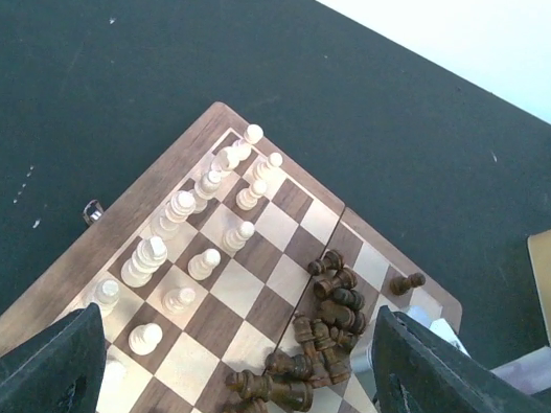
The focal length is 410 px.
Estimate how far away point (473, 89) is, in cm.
62.8
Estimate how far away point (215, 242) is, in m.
0.29
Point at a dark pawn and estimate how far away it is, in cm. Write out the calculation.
Location: (333, 260)
Edges: (307, 267), (342, 257)
Apparent size = sqrt((342 - 307)**2 + (267 - 257)**2) = 36 px
True size ~ 2.7 cm
Depth = focal length * true size / apparent size = 410 * 2.7 / 36 = 30.8 cm
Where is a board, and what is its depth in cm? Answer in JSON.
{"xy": [237, 321], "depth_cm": 26.9}
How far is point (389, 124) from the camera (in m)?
0.49
